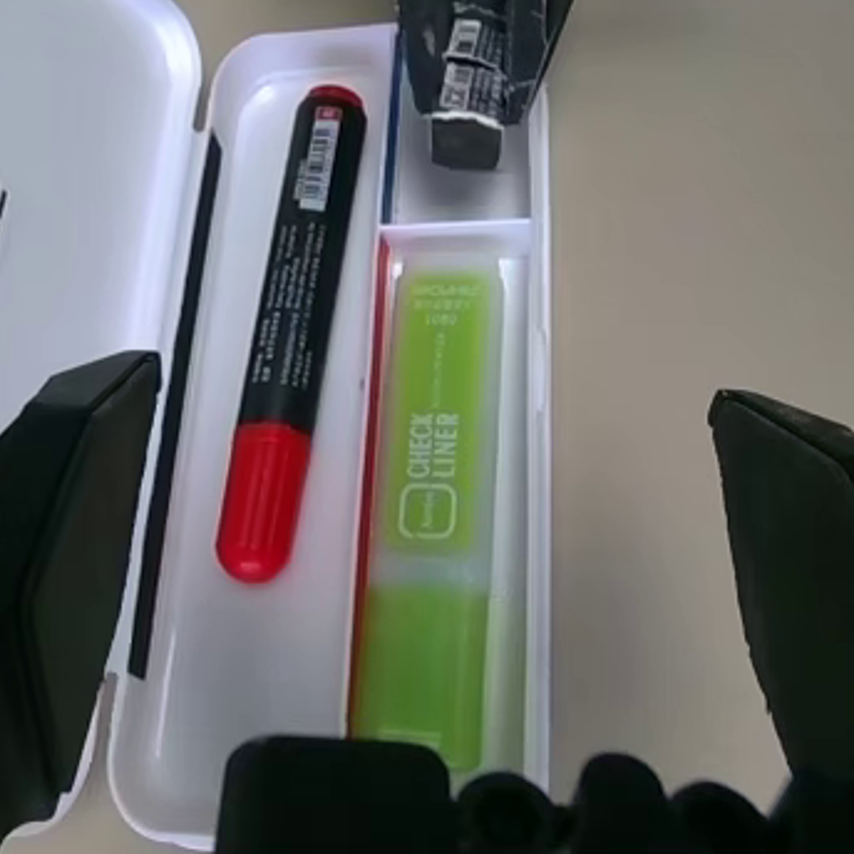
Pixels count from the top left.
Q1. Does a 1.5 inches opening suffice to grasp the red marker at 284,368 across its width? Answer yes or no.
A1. yes

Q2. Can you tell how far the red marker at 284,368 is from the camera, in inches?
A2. approx. 8.5 inches

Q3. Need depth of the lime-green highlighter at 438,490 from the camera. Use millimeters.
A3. approx. 200 millimeters

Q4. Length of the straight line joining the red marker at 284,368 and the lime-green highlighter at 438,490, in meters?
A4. approx. 0.044 meters

